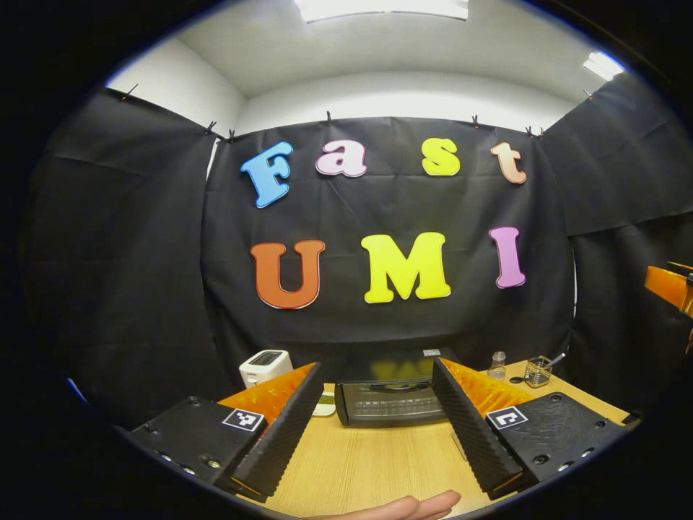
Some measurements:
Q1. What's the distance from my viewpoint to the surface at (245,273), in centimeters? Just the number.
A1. 87.3

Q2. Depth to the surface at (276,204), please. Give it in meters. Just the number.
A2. 0.919

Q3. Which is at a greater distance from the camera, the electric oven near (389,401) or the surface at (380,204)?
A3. surface at (380,204)

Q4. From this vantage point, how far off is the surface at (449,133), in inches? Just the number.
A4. 35.0

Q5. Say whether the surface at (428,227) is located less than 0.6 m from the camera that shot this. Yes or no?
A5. No.

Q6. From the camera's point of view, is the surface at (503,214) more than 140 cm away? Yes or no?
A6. No.

